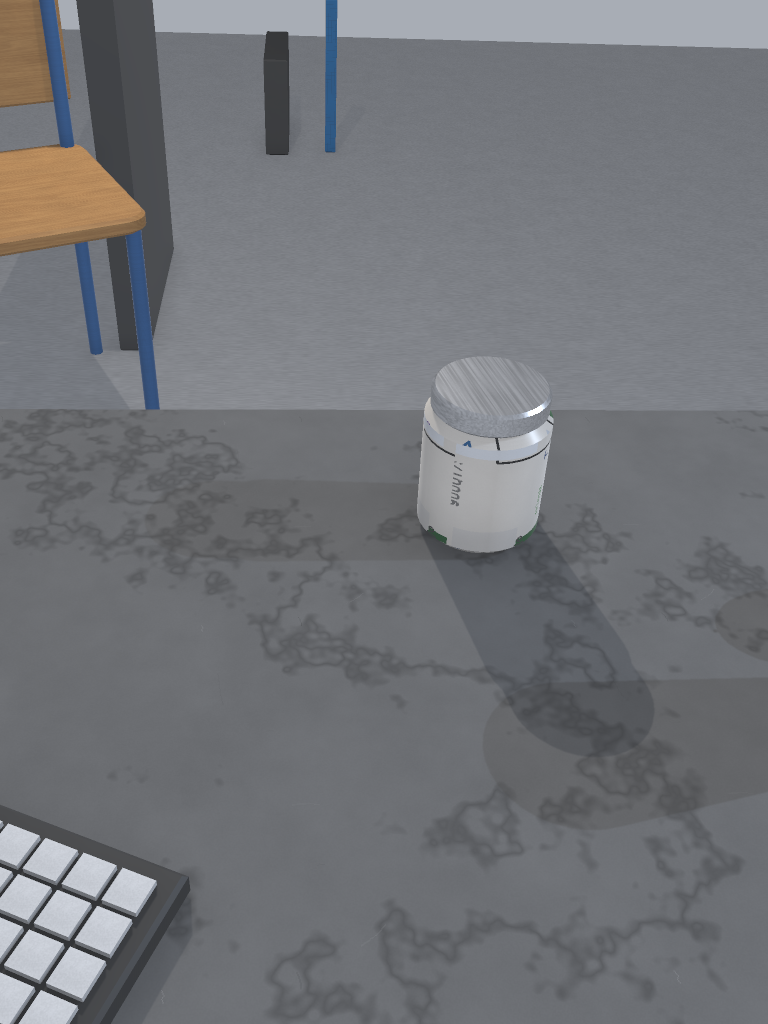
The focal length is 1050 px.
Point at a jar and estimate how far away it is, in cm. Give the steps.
Position in the image: (484, 453)
Opposite edges: (477, 552), (493, 357)
Apparent span = √((493 - 477)² + (552 - 357)²) = 196 px
Physical span ≈ 11.7 cm
Distance = focal length × physical span / apparent span = 1050 × 11.7 / 196 = 62.7 cm
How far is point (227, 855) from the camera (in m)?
0.467
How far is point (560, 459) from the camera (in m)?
0.724
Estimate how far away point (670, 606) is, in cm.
60.9
